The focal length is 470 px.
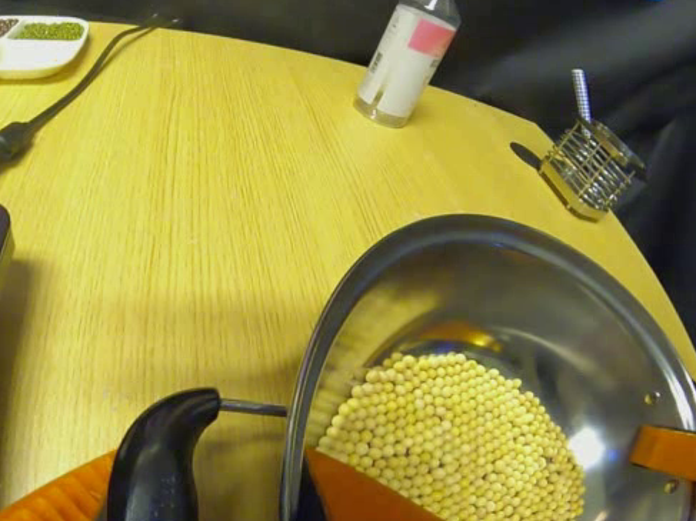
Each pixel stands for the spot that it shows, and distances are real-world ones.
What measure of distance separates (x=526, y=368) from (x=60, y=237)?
0.27 meters

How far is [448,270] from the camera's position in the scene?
21.1 centimetres

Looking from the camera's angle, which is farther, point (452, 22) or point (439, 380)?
point (452, 22)

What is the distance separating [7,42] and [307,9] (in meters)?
0.34

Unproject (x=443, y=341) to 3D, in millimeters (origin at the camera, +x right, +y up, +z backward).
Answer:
(53, -48, -239)

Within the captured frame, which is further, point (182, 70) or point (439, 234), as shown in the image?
point (182, 70)

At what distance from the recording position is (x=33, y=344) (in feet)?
0.52

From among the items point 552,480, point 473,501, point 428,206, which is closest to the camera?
point 473,501

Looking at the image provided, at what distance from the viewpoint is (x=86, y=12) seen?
41.2 cm

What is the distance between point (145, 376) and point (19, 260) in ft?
0.31

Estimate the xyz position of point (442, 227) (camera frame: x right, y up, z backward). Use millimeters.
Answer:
(41, 16, -192)

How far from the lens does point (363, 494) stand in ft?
0.36

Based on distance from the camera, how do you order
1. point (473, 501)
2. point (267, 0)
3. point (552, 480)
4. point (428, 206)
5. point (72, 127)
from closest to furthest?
point (473, 501), point (552, 480), point (72, 127), point (428, 206), point (267, 0)

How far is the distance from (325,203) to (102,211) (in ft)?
0.48

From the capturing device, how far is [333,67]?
50.6cm

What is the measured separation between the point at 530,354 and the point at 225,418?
175mm

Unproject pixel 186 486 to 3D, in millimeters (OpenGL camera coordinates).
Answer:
(-37, -65, -97)

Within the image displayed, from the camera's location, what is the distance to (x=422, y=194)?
1.197 feet

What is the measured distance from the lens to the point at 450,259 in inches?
8.09

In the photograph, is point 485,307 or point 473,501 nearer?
point 473,501

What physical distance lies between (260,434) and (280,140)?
0.25 m

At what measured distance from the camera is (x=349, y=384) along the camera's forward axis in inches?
7.70

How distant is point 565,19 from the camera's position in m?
0.52
